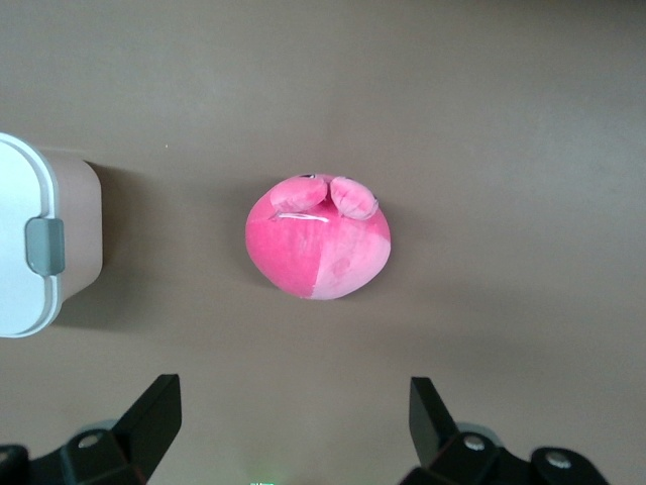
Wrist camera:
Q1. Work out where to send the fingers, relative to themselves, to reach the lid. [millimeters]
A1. It needs 323 mm to the left, 29 mm up and 289 mm forward.

